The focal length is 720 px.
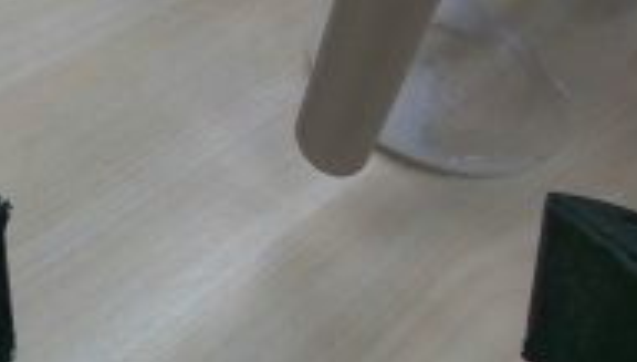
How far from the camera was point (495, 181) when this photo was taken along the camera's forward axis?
19.7 centimetres

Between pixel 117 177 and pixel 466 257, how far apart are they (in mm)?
86

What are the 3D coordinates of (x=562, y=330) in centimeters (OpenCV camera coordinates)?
(3.0, 1.9, 9.6)

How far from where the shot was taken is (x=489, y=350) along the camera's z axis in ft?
0.539

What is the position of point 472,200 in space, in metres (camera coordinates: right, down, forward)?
(0.038, 0.005, 0.192)

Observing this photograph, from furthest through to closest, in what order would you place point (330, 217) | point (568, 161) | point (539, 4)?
point (568, 161) → point (330, 217) → point (539, 4)

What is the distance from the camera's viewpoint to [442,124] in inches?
7.18

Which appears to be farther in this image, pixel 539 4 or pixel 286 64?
pixel 286 64

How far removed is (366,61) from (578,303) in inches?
2.35

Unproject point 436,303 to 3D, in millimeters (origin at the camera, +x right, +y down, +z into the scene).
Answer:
(26, 28, 169)

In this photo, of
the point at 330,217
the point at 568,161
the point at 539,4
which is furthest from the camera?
the point at 568,161

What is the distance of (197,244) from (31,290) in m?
0.039

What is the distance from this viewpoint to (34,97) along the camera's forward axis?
18.2cm

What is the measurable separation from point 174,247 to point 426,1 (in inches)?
3.09

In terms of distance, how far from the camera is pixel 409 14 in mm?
126

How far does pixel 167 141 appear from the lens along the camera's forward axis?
183 mm

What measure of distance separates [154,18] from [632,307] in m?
0.165

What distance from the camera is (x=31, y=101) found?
0.595 ft

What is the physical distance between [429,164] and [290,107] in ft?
0.131

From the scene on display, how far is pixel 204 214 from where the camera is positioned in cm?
17.1

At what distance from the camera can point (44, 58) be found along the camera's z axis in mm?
192
